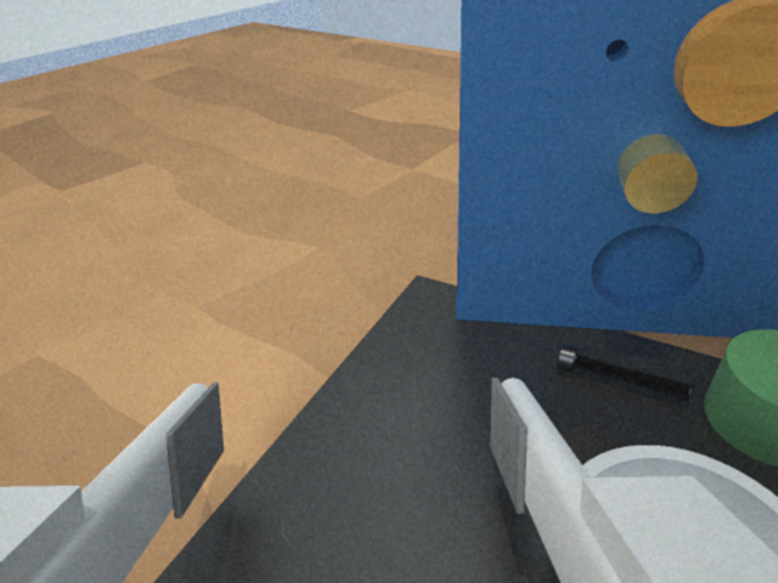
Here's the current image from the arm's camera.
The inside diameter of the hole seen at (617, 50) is 0.006 m.
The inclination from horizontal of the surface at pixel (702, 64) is 90°.
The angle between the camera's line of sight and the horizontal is 38°.
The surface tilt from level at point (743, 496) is 79°.
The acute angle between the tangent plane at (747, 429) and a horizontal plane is 90°.
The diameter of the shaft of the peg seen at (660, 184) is 0.018 m.
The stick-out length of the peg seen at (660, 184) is 0.014 m.
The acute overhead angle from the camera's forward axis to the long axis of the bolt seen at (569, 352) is 59°.
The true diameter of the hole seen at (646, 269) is 0.036 m.
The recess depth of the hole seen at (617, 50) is 0.007 m.
